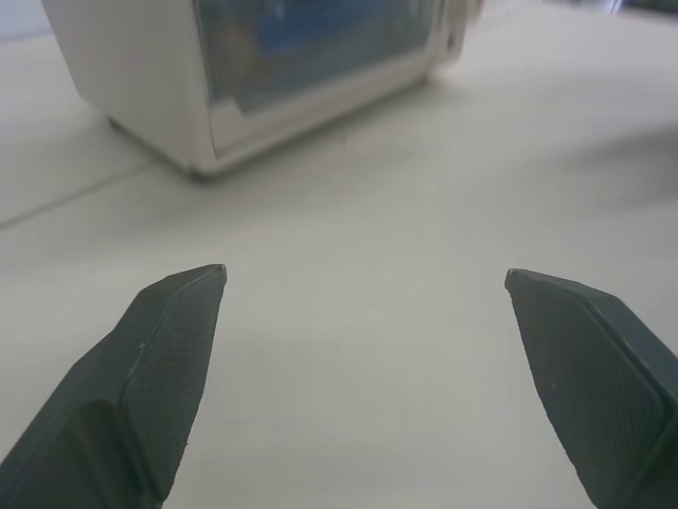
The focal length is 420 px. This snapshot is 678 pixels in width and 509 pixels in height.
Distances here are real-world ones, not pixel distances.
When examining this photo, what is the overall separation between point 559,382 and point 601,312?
1.7cm

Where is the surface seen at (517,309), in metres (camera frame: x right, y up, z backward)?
(0.041, -0.012, -0.096)

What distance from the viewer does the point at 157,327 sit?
0.066m

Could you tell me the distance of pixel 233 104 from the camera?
0.236 metres

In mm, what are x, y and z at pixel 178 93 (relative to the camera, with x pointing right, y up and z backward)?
(-85, 86, -221)

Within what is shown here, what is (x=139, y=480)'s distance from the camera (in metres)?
0.063

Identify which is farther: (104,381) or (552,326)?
(552,326)

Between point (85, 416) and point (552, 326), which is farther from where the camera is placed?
point (552, 326)

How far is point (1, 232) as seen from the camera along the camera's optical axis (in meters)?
0.229

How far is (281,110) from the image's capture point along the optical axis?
0.263 metres

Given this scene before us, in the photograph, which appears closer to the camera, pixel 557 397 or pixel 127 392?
pixel 127 392

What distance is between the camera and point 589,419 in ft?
0.229

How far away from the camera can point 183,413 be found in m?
0.073

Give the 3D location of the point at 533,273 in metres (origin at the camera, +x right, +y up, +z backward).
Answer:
(0.044, -0.004, -0.095)

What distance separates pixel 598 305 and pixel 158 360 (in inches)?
2.88

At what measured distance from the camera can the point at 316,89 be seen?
279 millimetres

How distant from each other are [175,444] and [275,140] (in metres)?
0.230

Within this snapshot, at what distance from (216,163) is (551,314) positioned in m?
0.212

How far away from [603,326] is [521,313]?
27 millimetres

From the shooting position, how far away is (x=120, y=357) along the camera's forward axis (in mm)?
61

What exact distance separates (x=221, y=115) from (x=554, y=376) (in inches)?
8.45
